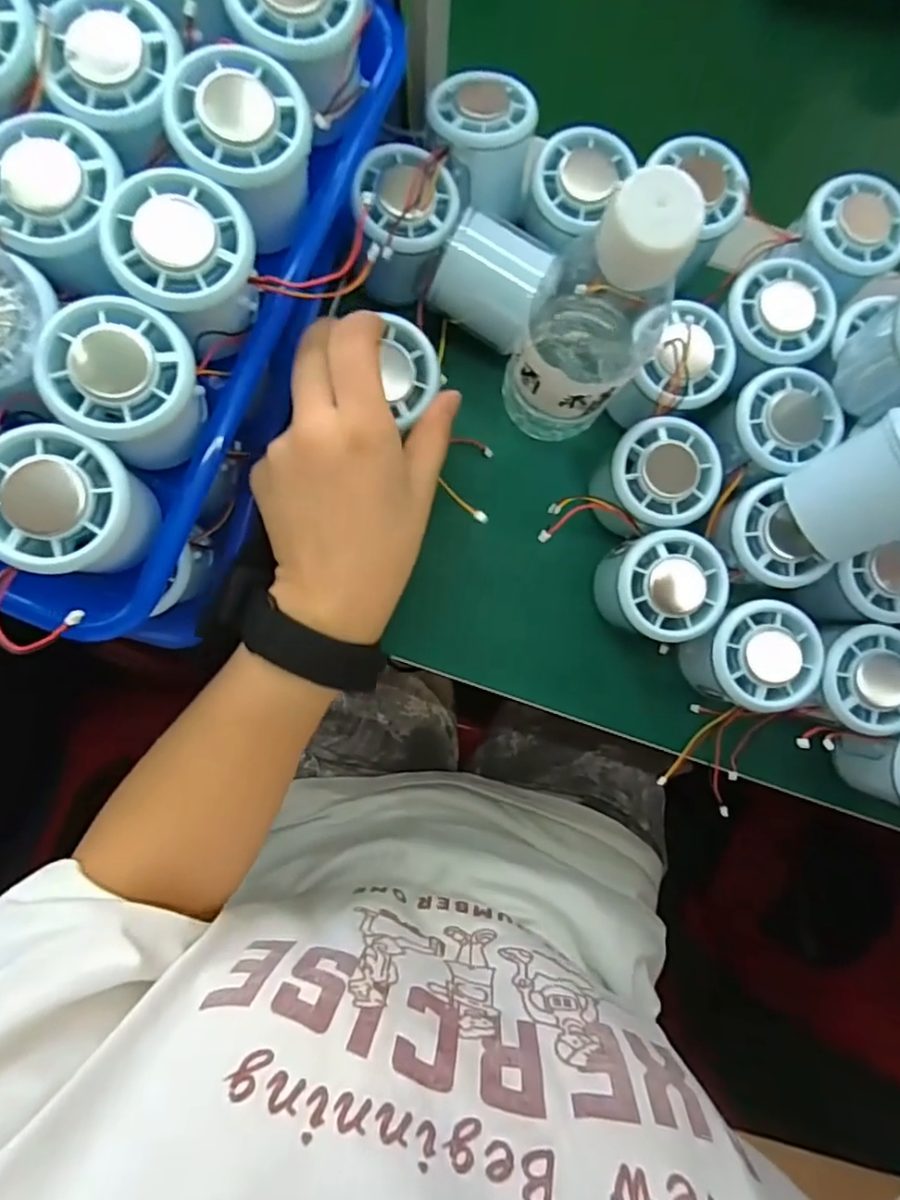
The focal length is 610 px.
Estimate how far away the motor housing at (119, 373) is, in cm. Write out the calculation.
Edges: (130, 298), (130, 466)
Real size ≈ 7.2 cm
Size in pixels = 466 − 298 = 168 px
Distance = focal length × real size ÷ size in pixels = 610 × 7.2 ÷ 168 = 26.1 cm
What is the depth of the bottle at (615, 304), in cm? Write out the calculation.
Edges: (675, 166), (537, 440)
Real size ≈ 14.4 cm
Size in pixels = √((675 − 537)² + (440 − 166)²) = 307 px
Distance = focal length × real size ÷ size in pixels = 610 × 14.4 ÷ 307 = 28.6 cm
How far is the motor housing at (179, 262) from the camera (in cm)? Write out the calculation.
Edges: (113, 194), (255, 318)
Real size ≈ 8.0 cm
Size in pixels = √((255 − 113)² + (318 − 194)²) = 189 px
Distance = focal length × real size ÷ size in pixels = 610 × 8.0 ÷ 189 = 25.8 cm
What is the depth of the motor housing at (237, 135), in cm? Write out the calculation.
Edges: (179, 63), (301, 212)
Real size ≈ 8.4 cm
Size in pixels = √((301 − 179)² + (212 − 63)²) = 193 px
Distance = focal length × real size ÷ size in pixels = 610 × 8.4 ÷ 193 = 26.5 cm
